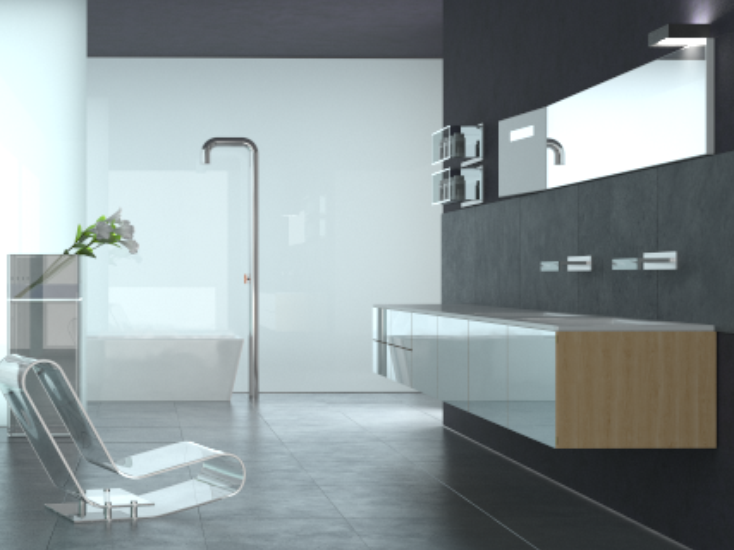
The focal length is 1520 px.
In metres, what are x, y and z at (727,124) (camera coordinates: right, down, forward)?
(1.60, -0.67, 7.04)

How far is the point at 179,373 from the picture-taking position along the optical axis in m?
15.8

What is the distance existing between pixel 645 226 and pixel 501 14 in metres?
3.69

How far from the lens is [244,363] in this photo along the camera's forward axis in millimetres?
17104

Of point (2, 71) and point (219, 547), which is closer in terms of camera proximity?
point (219, 547)

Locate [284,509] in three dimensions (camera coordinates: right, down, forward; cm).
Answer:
(-46, 131, 854)

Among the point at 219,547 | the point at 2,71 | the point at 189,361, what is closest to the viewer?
the point at 219,547

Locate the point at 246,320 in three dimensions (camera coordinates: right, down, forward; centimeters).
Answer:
(-135, 51, 1711)

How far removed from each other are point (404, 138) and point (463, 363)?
8586 millimetres

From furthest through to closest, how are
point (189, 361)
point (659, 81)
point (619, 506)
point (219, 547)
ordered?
point (189, 361) → point (619, 506) → point (659, 81) → point (219, 547)

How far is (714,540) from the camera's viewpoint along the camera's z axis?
720cm

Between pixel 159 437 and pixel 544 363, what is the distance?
5696mm

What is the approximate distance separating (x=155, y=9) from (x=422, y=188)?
4.51 metres

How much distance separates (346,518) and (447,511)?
0.64 m

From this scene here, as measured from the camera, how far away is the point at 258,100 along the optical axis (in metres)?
17.1

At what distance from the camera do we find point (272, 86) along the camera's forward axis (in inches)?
675

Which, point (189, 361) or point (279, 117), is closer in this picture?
point (189, 361)

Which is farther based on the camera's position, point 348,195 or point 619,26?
point 348,195

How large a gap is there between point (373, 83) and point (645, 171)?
31.1ft

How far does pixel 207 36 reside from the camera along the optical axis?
51.4ft

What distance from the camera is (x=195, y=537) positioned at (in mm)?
7581

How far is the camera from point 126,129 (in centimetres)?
1691

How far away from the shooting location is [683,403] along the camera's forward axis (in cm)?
712
